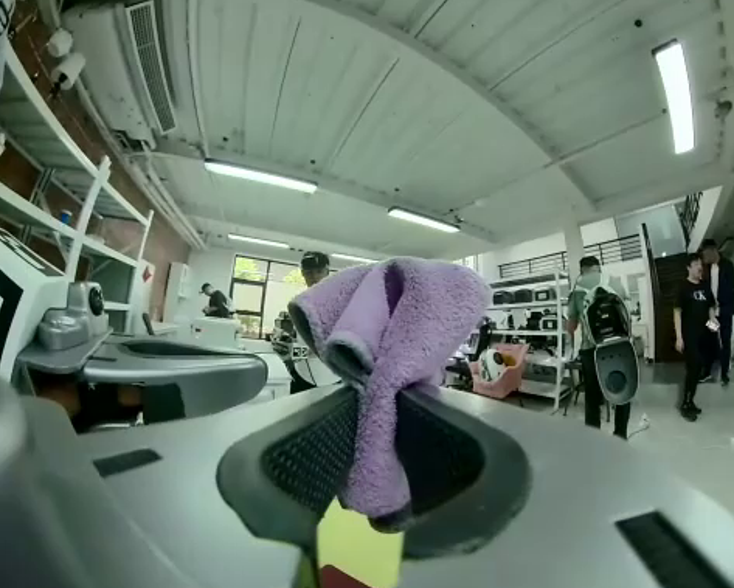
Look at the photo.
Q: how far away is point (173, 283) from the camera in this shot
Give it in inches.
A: From the lens, point (173, 283) is about 167.0 in away.
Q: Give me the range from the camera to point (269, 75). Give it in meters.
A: The estimated depth of point (269, 75) from the camera is 1.455 m.
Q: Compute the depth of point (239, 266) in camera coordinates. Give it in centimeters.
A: The z-distance from the camera to point (239, 266) is 509.2 cm.
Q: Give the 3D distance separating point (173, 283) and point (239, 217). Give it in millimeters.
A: Point (173, 283) and point (239, 217) sit about 2074 mm from each other.
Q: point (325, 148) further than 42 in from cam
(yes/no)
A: yes
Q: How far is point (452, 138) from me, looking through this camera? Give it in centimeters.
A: The z-distance from the camera to point (452, 138) is 212.4 cm.
